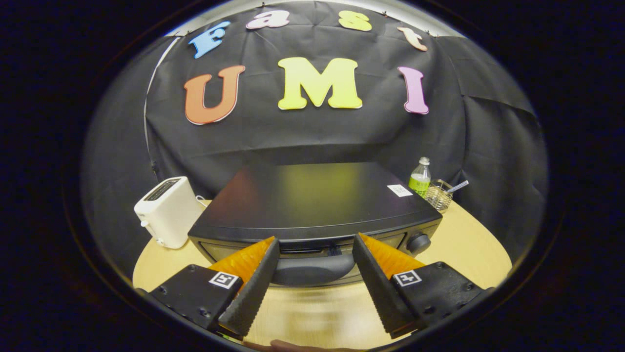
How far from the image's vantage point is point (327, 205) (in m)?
0.190

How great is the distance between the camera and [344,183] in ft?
0.811

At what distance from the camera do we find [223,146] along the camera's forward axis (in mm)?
552

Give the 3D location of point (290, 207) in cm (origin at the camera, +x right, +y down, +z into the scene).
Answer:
(-3.2, 4.1, 18.6)

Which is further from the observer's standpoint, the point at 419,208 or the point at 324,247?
the point at 419,208

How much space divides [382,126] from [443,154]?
0.486m

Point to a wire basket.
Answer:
(439, 196)

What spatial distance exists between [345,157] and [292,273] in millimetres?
580

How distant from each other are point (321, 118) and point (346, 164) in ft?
1.138

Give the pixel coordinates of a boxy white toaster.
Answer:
(167, 210)

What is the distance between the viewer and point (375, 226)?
0.495ft

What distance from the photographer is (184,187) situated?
1.062 ft

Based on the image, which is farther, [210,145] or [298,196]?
[210,145]

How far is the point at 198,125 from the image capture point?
0.492 metres

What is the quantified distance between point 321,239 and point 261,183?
157 mm

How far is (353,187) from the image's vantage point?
231 mm

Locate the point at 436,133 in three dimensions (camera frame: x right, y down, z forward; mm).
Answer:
(667, -287, 648)

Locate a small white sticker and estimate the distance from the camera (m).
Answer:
[399,191], 0.216 m

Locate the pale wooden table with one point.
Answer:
[317, 313]

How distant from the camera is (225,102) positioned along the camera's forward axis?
0.490m

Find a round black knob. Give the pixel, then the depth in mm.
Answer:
[418,242], 153 mm

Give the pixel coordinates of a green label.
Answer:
(420,178)
